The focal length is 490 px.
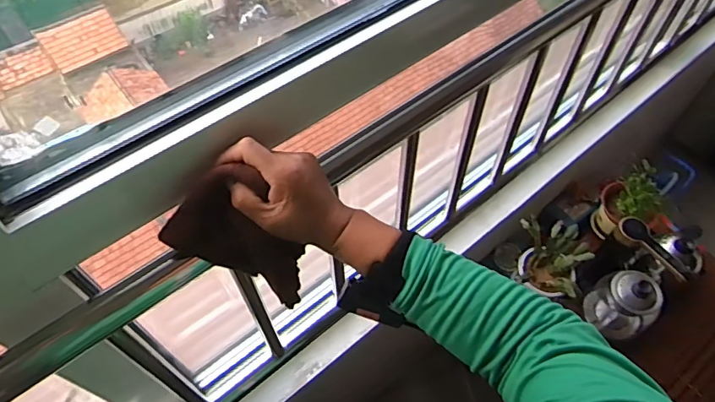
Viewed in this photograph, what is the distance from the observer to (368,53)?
3.534 feet

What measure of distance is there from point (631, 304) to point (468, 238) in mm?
339

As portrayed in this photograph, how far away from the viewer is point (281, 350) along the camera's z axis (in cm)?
75.5

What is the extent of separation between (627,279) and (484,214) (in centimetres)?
30.5

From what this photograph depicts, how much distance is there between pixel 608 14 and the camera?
0.857m

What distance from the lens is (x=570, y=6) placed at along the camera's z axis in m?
0.697

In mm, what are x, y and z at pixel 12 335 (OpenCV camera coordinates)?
(-304, 119, 428)

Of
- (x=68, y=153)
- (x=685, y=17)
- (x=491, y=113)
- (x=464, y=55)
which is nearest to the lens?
(x=68, y=153)

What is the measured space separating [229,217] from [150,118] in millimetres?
114

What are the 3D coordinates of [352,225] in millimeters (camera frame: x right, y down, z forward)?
(-4, 24, 464)

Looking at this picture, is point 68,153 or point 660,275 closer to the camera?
point 68,153

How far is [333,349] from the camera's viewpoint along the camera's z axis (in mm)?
916

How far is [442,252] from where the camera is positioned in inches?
18.31

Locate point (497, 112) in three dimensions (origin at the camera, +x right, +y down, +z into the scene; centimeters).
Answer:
(29.2, -18.5, 101.8)

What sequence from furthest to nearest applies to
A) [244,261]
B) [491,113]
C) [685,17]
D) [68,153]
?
1. [685,17]
2. [491,113]
3. [244,261]
4. [68,153]

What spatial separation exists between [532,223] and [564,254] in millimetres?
93

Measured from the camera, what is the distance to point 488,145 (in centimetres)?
106.1

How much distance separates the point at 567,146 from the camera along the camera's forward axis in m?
1.243

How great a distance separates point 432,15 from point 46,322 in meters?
0.881

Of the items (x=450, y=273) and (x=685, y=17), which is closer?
(x=450, y=273)

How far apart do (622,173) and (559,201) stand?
16.7 cm

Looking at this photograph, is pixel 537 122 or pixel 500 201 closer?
pixel 537 122

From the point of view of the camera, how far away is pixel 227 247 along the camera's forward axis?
45.3 cm
